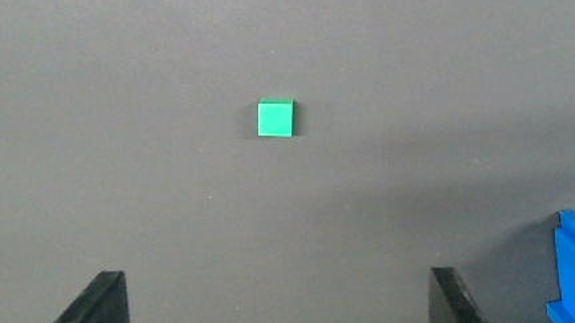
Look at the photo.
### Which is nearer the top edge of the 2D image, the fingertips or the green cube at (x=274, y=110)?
the green cube at (x=274, y=110)

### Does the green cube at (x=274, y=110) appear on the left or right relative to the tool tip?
left

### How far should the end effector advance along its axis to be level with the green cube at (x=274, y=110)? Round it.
0.40 meters

